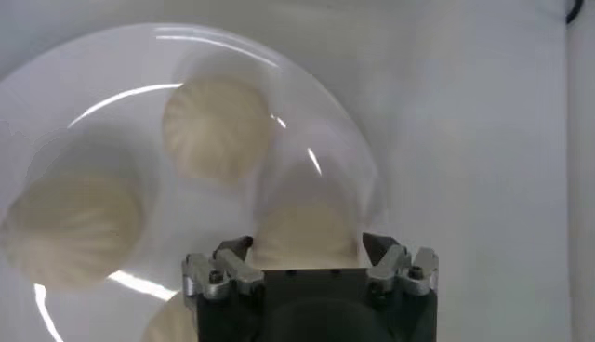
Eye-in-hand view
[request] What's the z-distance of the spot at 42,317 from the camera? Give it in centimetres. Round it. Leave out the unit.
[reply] 22
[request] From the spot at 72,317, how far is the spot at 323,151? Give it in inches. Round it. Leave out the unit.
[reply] 9
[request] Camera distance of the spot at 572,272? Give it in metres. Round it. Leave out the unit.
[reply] 0.29
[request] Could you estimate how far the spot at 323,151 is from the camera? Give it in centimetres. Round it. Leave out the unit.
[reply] 25
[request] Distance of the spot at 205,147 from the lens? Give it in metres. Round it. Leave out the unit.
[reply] 0.21
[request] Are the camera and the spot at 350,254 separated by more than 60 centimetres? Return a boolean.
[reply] false
